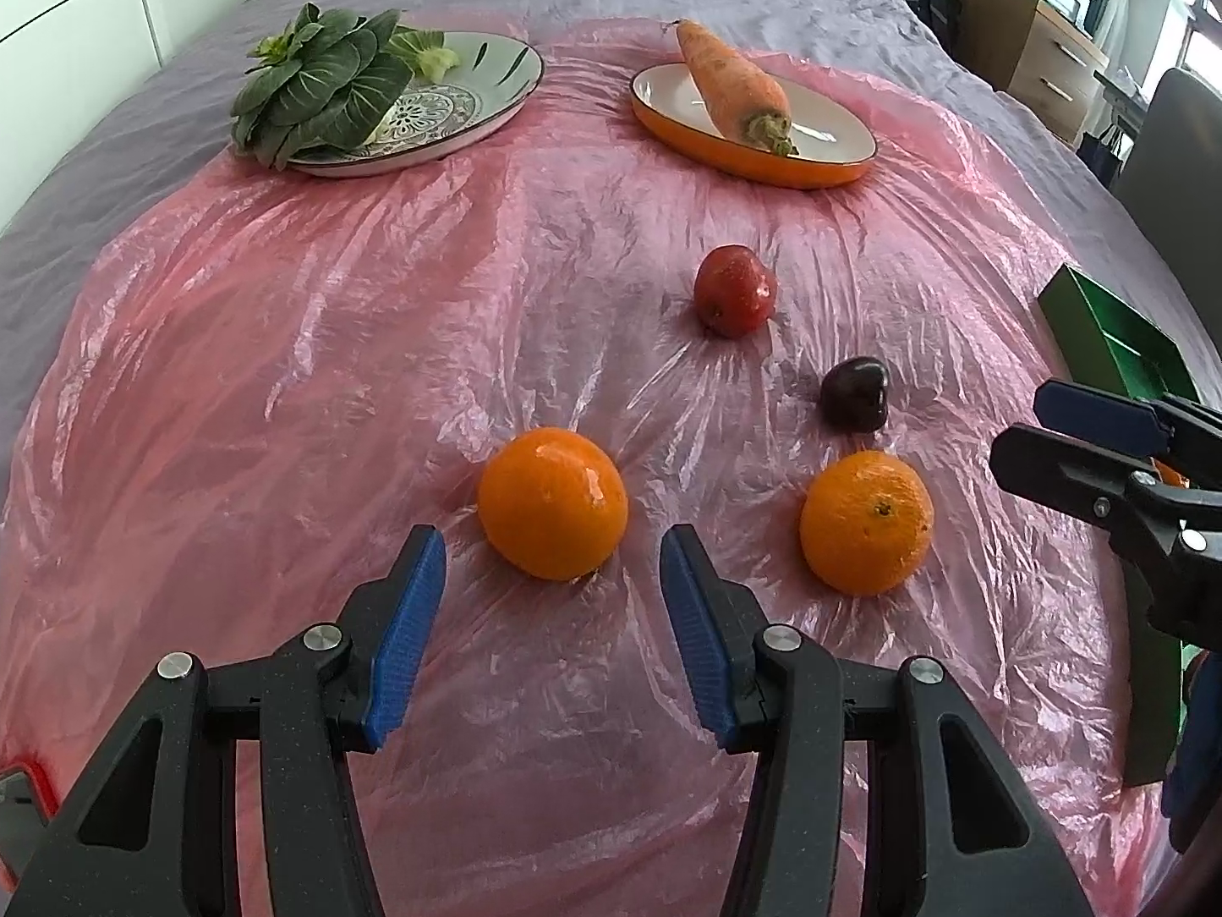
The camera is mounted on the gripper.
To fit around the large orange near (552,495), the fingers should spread 4.0 centimetres.
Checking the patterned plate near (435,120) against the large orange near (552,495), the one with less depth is the large orange.
